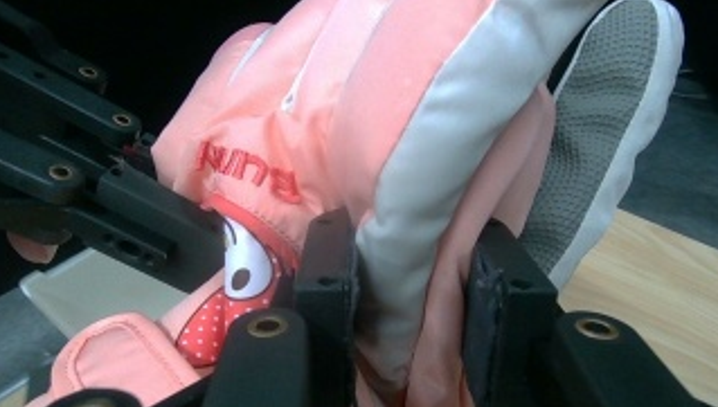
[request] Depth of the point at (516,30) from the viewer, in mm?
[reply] Approx. 74 millimeters
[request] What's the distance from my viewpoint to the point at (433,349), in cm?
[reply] Approx. 8.8 centimeters
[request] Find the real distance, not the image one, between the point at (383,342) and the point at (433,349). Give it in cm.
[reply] Approx. 0.9 centimeters
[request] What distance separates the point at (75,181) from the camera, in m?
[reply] Approx. 0.119 meters
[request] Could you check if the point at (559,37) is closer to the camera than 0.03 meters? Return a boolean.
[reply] False
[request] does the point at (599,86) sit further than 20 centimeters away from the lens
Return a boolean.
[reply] False
